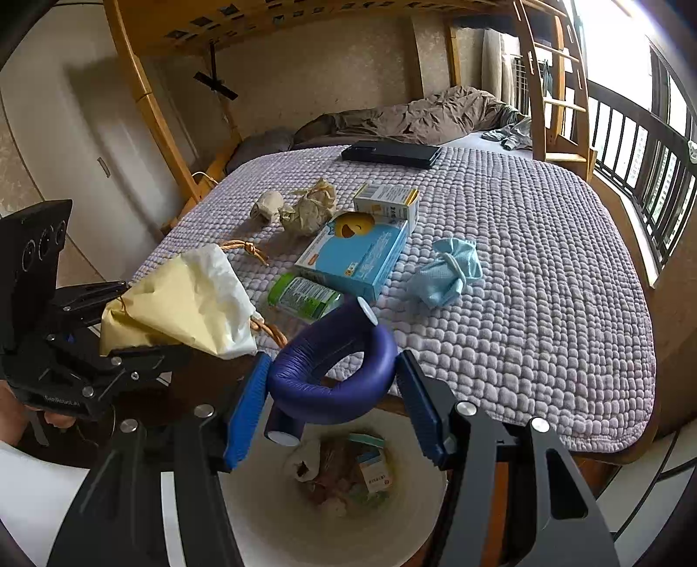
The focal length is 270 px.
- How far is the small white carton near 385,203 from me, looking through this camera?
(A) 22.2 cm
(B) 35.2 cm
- (A) 22.2 cm
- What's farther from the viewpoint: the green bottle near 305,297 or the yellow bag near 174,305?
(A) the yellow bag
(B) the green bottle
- (B) the green bottle
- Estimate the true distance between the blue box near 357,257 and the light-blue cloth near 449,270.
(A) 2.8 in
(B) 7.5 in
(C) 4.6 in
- (A) 2.8 in
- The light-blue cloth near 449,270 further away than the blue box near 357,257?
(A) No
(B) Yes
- (A) No
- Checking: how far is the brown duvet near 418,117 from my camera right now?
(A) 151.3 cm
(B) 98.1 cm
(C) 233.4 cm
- (A) 151.3 cm
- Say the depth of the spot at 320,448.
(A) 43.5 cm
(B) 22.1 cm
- (A) 43.5 cm
